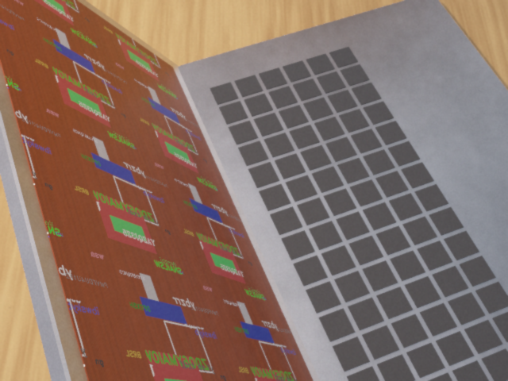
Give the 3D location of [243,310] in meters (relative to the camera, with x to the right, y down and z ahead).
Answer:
(-0.006, 0.063, 0.372)

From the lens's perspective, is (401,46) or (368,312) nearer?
(368,312)

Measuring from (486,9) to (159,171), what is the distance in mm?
334

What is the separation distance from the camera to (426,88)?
0.52m

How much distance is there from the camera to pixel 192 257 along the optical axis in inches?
14.16

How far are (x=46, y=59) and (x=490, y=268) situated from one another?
0.29 m

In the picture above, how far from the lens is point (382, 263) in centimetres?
44.1

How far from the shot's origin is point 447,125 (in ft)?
1.64

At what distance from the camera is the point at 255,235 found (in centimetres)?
45.2

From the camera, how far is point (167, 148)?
418 millimetres

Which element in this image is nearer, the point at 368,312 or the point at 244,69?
the point at 368,312

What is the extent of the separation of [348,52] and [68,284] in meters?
0.34

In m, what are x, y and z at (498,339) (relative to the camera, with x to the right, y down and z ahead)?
(0.141, 0.086, 0.414)

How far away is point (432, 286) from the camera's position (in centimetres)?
43.2

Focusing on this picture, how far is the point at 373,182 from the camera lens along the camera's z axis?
18.66 inches

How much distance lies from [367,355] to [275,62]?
0.23m

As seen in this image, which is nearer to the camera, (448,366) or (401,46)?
(448,366)
